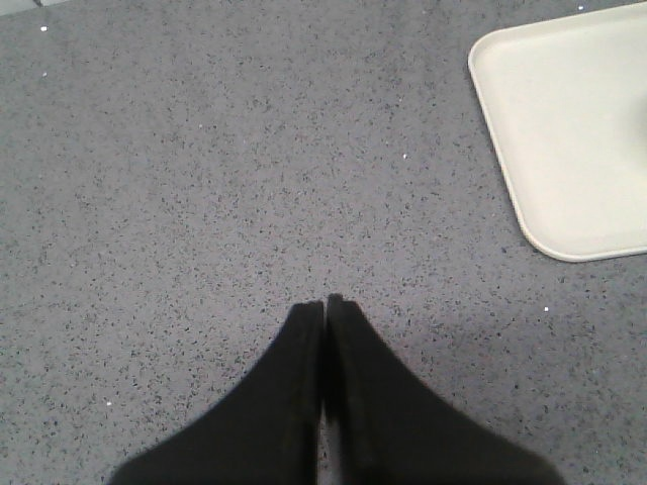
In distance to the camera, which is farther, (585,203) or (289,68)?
(289,68)

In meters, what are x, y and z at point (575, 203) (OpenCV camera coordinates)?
(0.180, -0.012, 0.357)

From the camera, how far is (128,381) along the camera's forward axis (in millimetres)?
354

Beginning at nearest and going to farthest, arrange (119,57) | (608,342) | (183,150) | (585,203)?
(608,342) < (585,203) < (183,150) < (119,57)

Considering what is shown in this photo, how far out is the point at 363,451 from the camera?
64 mm

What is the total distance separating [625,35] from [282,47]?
0.992 ft

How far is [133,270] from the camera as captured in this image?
0.397 m

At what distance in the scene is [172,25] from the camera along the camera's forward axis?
53.5 cm

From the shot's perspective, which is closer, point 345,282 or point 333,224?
point 345,282

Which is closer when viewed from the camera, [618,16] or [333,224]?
[333,224]

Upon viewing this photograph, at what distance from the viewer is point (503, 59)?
0.431 metres

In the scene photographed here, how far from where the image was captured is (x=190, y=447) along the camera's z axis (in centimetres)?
6.4

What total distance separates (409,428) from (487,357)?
27.4 centimetres

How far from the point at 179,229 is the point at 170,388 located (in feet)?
0.412

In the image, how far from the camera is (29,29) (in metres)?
0.575

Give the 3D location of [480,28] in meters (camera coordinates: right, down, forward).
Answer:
(0.142, -0.174, 0.455)

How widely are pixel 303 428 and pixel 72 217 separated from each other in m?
0.421

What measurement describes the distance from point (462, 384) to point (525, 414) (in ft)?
0.127

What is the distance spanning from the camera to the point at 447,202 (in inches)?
14.83

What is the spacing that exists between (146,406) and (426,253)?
8.78 inches

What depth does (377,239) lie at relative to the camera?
37.2cm

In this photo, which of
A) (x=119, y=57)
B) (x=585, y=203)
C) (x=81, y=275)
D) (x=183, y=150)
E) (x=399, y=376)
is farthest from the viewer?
(x=119, y=57)

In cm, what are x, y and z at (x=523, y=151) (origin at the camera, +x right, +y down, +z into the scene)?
(15.3, -5.3, 38.5)
